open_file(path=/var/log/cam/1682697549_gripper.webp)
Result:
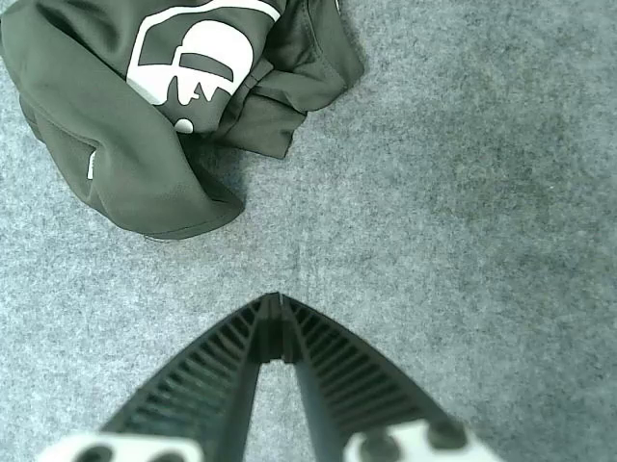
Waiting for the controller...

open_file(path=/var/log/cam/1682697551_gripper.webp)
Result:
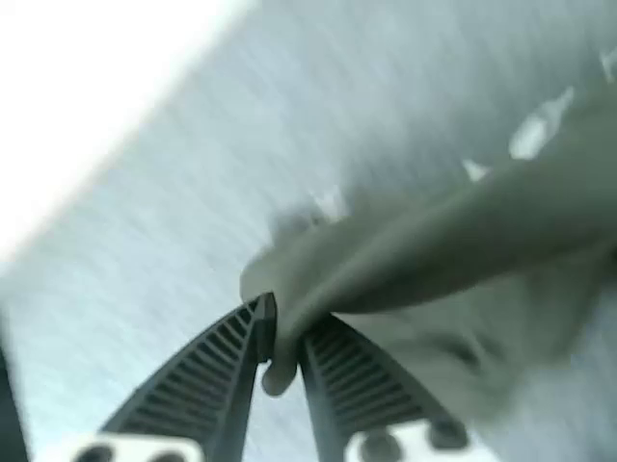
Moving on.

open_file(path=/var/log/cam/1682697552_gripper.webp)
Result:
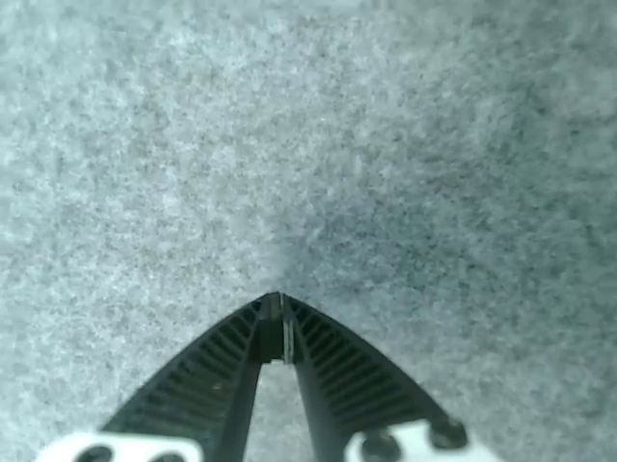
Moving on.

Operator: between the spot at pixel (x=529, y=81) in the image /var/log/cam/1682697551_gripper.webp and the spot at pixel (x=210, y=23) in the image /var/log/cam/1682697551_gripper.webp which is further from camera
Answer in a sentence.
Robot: The spot at pixel (x=210, y=23) in the image /var/log/cam/1682697551_gripper.webp is farther.
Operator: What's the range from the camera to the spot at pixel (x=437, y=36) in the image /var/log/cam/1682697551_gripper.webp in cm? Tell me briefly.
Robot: Roughly 31.8 centimetres from the viewpoint.
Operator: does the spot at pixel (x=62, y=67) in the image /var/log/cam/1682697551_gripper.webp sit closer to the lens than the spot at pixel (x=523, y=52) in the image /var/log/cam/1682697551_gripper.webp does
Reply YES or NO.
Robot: NO
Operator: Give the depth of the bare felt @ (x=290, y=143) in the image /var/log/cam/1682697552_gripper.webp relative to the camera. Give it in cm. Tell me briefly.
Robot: 11.8 centimetres, roughly.
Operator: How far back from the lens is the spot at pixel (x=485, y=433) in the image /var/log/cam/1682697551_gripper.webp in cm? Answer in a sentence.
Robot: That's 27.2 centimetres.
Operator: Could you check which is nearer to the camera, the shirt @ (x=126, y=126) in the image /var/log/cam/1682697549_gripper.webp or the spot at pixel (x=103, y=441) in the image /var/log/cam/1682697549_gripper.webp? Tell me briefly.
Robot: The spot at pixel (x=103, y=441) in the image /var/log/cam/1682697549_gripper.webp.
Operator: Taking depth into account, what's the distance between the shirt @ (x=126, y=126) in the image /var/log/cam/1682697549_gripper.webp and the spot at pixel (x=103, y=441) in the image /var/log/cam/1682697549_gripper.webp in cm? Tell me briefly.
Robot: Estimated: 18.3 centimetres.
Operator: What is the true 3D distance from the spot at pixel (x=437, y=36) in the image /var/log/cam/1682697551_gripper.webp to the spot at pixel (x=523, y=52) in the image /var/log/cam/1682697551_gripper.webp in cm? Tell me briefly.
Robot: Straight line: 6.1 centimetres.
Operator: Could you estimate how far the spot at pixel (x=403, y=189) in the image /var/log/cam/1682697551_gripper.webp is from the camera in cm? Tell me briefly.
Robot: 31.8 centimetres.
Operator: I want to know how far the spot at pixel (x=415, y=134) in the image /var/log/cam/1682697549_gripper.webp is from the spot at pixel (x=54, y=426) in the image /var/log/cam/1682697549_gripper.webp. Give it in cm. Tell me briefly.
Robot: Roughly 30.1 centimetres.
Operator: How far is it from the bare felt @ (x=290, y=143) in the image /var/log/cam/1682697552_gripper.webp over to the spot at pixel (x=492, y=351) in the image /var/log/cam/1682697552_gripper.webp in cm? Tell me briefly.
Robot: About 8.2 centimetres apart.
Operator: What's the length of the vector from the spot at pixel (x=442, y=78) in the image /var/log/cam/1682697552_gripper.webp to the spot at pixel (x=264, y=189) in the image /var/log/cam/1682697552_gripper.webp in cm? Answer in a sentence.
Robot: It's about 5.5 centimetres.
